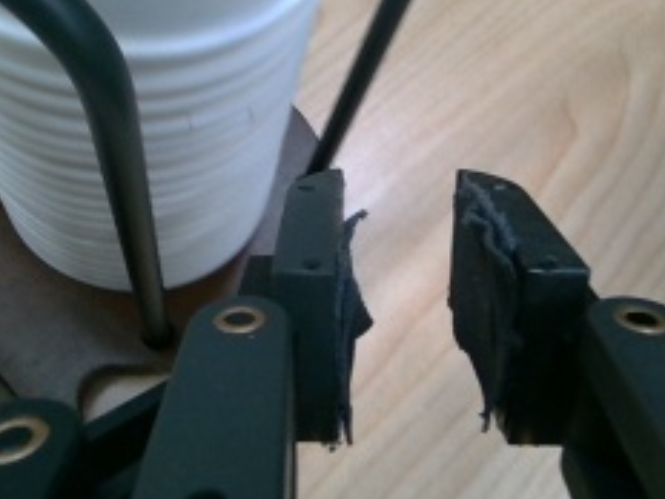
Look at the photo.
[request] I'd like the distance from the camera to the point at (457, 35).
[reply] Roughly 10.1 inches.
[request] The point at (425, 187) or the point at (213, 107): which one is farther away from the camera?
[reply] The point at (425, 187).
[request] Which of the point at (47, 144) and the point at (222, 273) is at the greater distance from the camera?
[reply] The point at (222, 273).
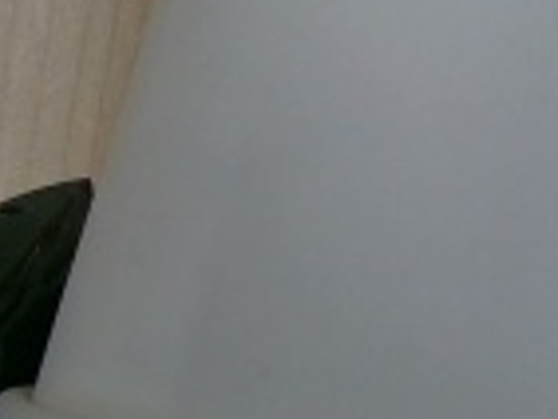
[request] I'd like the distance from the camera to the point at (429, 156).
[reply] Roughly 2.1 inches.
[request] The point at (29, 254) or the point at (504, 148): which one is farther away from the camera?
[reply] The point at (29, 254).
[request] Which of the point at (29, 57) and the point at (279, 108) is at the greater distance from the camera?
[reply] The point at (29, 57).
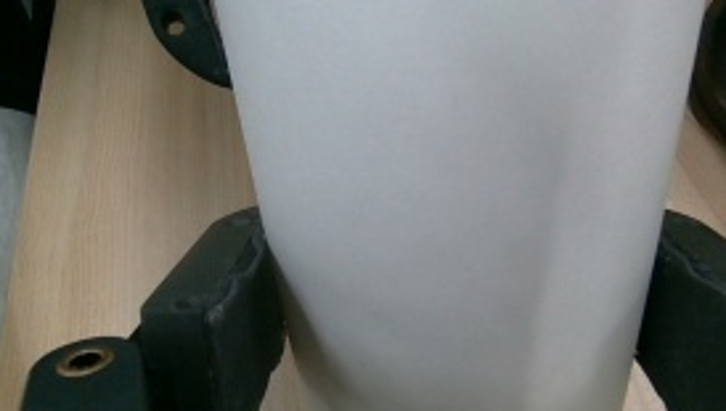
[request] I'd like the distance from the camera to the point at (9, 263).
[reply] Roughly 9.2 inches.
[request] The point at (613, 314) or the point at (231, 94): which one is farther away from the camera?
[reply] The point at (231, 94).
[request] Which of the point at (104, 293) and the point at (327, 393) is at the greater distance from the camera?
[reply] The point at (104, 293).
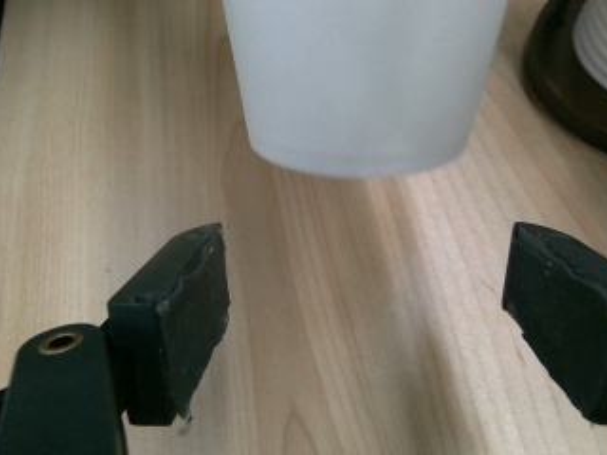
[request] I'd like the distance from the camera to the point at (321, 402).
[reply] Roughly 5.5 inches.
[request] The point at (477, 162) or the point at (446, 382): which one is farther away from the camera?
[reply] The point at (477, 162).
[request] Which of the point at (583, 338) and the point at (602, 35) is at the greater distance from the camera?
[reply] The point at (602, 35).
